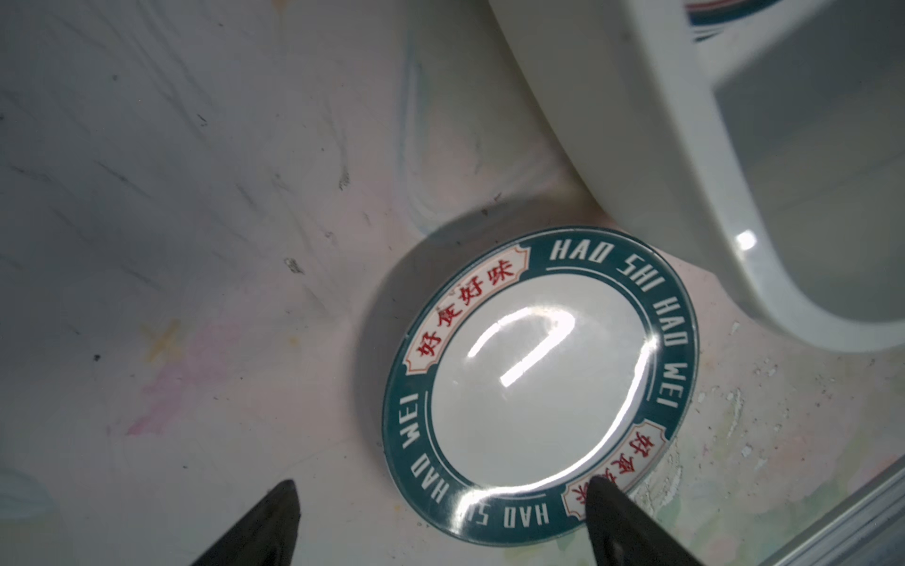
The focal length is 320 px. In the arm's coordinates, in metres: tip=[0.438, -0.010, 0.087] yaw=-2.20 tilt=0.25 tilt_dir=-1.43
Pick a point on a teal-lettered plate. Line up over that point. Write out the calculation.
Teal-lettered plate: pixel (542, 384)
Spot straight below the gripper: (412, 377)
Offset right in the image ≈ 0.077 m
Offset up in the image ≈ -0.018 m
Image right, in the arm's axes = (cos(yaw), sin(yaw)) = (cos(-2.20), sin(-2.20)) = (-0.589, -0.808)
Image up, in the arm's axes = (-sin(yaw), cos(yaw)) = (0.808, -0.589)
Move = offset right * image right + offset up * image up = 0.077 * (-0.589, -0.808) + (-0.018) * (0.808, -0.589) = (-0.060, -0.052) m
Goal = tip + move = (0.438, -0.010) + (-0.060, -0.052) = (0.378, -0.062) m
Distance to move = sqrt((-0.060)^2 + (-0.052)^2) = 0.079 m
Lined up before the move (within 0.02 m)? 0.079 >= 0.02, so no
